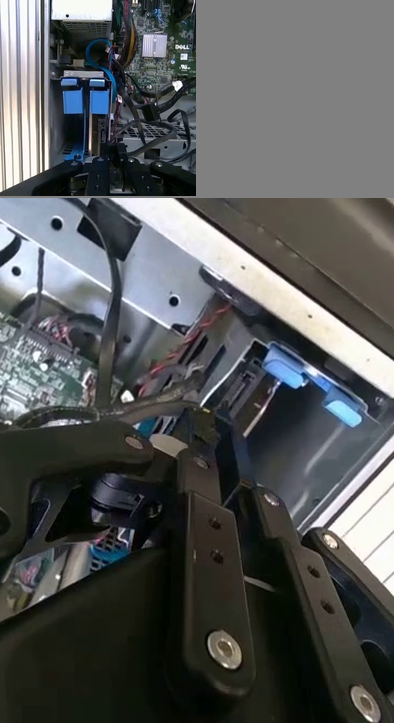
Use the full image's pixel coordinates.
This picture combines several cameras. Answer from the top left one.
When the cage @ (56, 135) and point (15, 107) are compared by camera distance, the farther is point (15, 107).
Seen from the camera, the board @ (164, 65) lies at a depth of 30.6 cm.
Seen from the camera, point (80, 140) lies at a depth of 28.7 cm.
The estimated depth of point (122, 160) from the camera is 11.9 cm.
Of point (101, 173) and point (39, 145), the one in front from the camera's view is point (101, 173).
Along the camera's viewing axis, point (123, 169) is 11.2 cm out.
